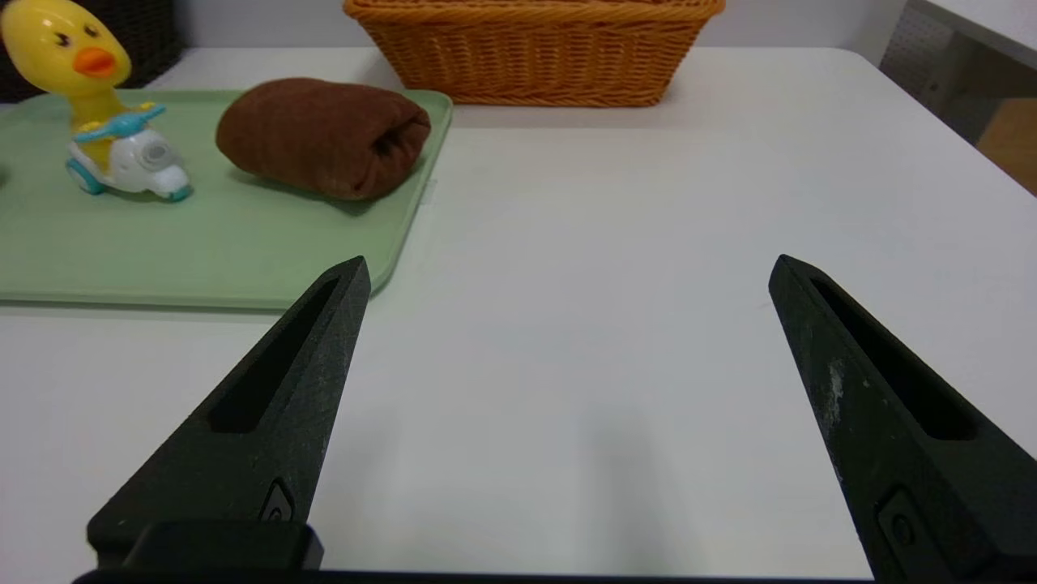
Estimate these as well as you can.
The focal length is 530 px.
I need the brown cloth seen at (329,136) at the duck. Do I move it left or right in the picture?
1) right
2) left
2
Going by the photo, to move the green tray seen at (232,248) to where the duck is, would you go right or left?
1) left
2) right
1
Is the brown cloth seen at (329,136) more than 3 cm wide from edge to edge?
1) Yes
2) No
1
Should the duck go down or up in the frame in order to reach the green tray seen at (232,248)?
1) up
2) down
2
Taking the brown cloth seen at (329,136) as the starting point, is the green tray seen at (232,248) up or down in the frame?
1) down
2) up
1
